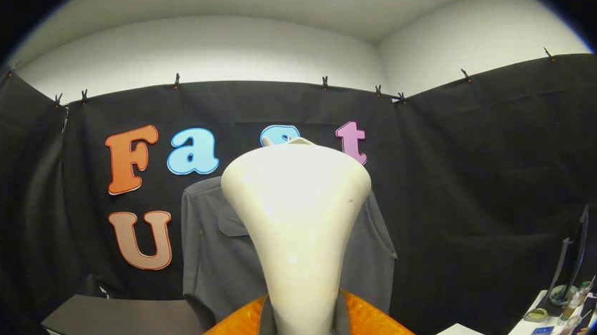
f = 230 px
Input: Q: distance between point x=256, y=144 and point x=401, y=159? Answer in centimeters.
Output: About 93.9 cm apart.
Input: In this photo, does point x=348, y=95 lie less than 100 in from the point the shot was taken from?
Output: yes
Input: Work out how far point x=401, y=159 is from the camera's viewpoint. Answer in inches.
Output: Point x=401, y=159 sits about 56.8 in away.
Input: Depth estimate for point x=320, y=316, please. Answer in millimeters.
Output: Looks like 102 mm.
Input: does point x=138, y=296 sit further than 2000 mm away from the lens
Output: no
